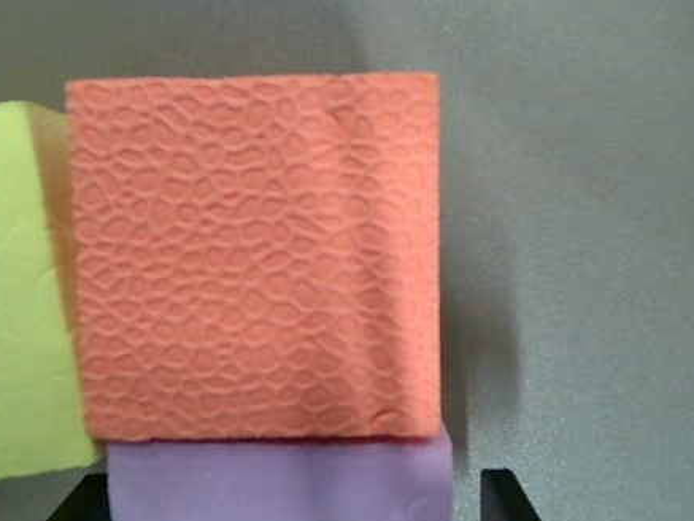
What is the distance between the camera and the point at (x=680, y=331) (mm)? 165
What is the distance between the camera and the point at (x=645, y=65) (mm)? 159
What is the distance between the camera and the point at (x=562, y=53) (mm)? 158
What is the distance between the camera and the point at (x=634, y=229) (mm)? 162
